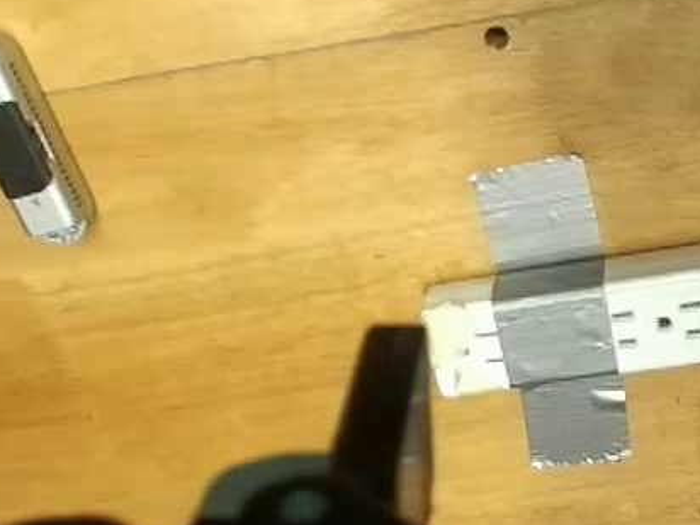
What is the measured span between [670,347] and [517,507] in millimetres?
132

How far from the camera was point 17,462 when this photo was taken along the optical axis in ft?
2.155

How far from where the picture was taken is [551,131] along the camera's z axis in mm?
513

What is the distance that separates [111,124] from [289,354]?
0.418 feet

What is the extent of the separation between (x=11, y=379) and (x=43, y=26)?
0.179 metres

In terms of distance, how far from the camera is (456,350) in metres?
0.535

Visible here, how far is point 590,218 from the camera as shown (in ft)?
1.721

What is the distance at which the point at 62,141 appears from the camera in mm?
570

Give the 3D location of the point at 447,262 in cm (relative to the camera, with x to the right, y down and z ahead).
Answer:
(4.3, 0.0, 55.0)

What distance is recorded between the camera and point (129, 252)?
58.8cm

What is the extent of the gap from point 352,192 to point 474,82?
75 mm

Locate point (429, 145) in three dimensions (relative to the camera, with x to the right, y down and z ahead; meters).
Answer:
(0.034, -0.049, 0.529)

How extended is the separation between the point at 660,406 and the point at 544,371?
0.063 m

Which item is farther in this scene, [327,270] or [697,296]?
[327,270]

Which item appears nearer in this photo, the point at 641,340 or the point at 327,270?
the point at 641,340

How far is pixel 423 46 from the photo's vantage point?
0.512 metres

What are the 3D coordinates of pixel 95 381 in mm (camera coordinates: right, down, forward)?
(-118, 57, 624)

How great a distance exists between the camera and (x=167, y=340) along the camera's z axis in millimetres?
605

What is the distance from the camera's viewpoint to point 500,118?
0.516 metres

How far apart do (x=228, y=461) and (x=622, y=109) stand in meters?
0.264
